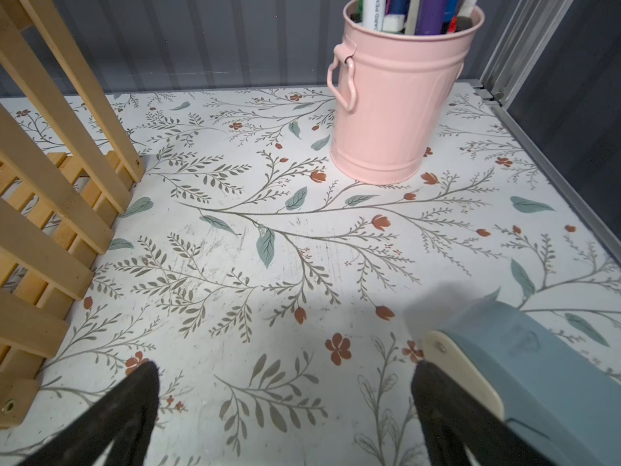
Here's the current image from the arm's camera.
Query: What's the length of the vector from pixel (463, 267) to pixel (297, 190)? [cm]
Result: About 15.0 cm.
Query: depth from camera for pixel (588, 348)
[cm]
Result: About 18.0 cm.
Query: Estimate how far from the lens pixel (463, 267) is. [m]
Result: About 0.210 m.
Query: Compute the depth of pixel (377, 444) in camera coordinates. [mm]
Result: About 144 mm.
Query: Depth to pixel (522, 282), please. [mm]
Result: About 204 mm.
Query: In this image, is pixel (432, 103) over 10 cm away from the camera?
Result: Yes.
